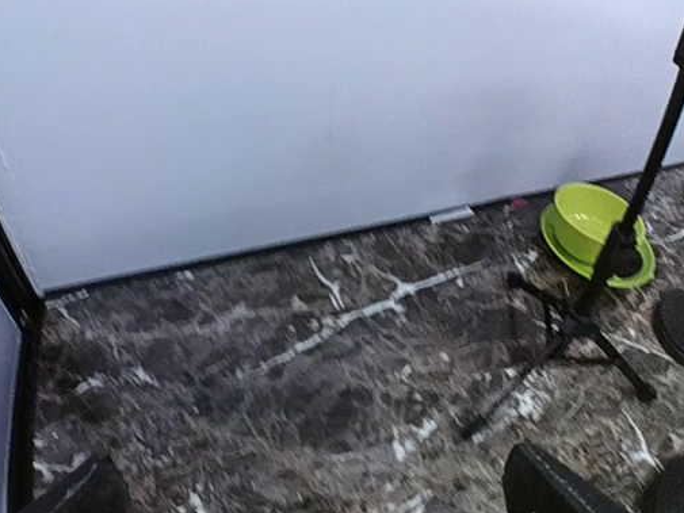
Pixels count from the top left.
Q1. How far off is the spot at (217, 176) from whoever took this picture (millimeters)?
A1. 430

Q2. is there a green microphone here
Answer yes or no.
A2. No

